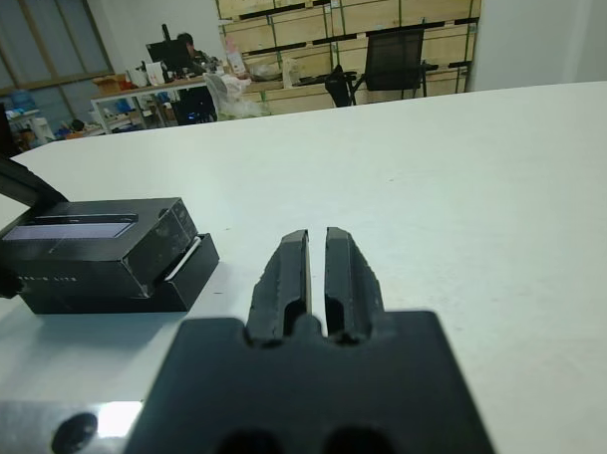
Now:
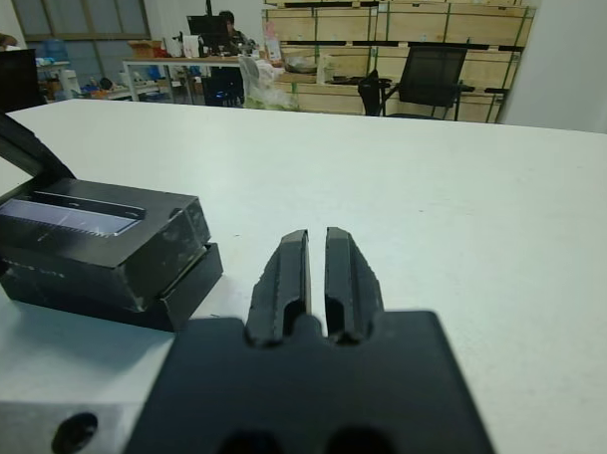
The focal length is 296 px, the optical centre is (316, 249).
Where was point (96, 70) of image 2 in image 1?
[66, 113]
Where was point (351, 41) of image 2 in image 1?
[310, 41]
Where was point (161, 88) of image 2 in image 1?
[133, 119]
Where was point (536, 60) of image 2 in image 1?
[493, 27]
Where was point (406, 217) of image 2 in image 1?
[379, 187]
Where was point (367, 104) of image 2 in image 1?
[336, 99]
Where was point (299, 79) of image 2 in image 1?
[266, 86]
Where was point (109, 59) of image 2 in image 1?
[77, 100]
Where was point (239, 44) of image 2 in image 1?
[202, 63]
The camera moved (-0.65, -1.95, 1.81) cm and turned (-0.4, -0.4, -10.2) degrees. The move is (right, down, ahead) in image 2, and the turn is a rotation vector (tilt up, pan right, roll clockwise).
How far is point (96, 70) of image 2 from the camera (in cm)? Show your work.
Match in image 1: (66, 113)
Lens distortion: small
With the camera's turn undone = (66, 113) rotated by (0.4, 0.4, 10.2) degrees = (97, 69)
Parallax in x = 97 - 96 = 1 px, too small to triangulate
Estimated depth ~ 344.3 cm
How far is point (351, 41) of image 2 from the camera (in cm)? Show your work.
Match in image 1: (310, 41)
Lens distortion: small
With the camera's turn undone = (310, 41) rotated by (0.4, 0.4, 10.2) degrees = (349, 40)
Parallax in x = 349 - 351 = -2 px, too small to triangulate
Estimated depth ~ 228.0 cm
